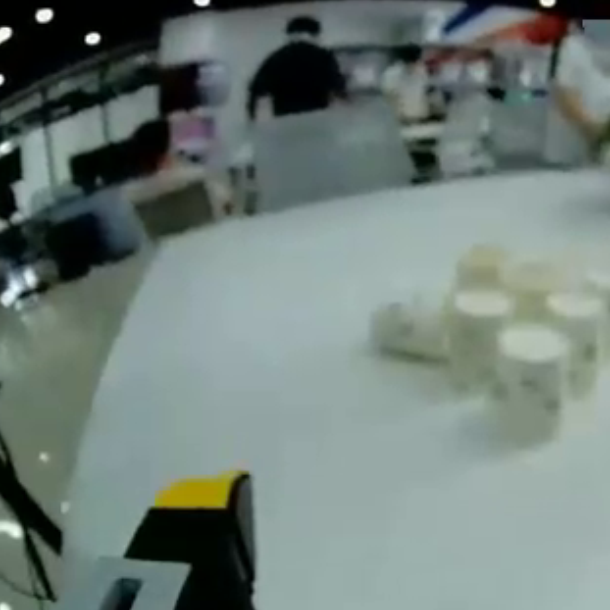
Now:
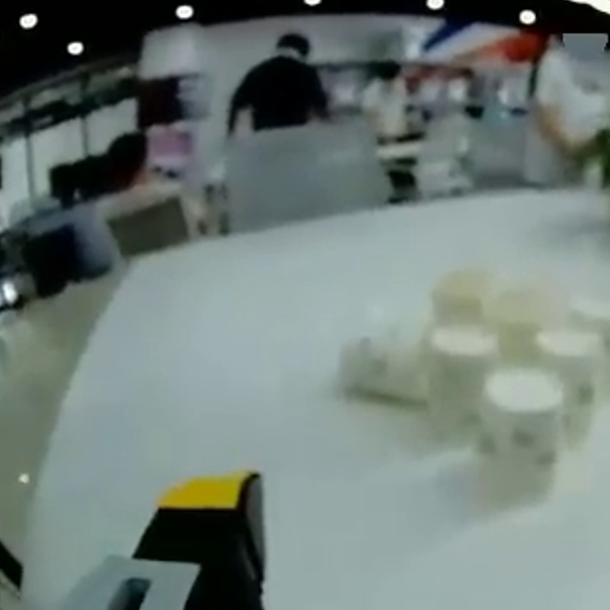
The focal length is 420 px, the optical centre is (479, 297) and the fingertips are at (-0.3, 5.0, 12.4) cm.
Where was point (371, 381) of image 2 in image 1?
[399, 342]
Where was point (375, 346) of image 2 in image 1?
[404, 310]
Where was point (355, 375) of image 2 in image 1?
[385, 337]
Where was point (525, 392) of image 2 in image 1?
[533, 345]
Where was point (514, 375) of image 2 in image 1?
[525, 331]
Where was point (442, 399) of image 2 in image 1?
[461, 355]
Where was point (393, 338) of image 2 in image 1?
[417, 304]
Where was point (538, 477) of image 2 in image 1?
[547, 421]
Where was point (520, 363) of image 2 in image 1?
[531, 321]
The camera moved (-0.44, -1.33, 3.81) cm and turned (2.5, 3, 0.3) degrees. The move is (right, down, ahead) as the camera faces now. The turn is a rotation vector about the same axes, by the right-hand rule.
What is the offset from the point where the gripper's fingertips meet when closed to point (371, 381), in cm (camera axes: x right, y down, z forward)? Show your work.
Match in image 1: (399, 342)
Lens distortion: too large to triangulate
Depth ~ 36.4 cm
Right of the camera ~ -9.7 cm
Down from the camera ~ 7.5 cm
Offset = (right, down, depth) - fingertips = (-9.7, 7.5, 36.4) - (-0.3, 5.0, 12.4) = (-9.4, 2.5, 24.0) cm
Would closing now pinch that exact spot? no
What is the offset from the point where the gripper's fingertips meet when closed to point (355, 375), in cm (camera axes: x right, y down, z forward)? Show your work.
Match in image 1: (385, 337)
Lens distortion: too large to triangulate
Depth ~ 36.7 cm
Right of the camera ~ -11.2 cm
Down from the camera ~ 7.1 cm
Offset = (right, down, depth) - fingertips = (-11.2, 7.1, 36.7) - (-0.3, 5.0, 12.4) = (-10.9, 2.1, 24.3) cm
Would closing now pinch that exact spot? no
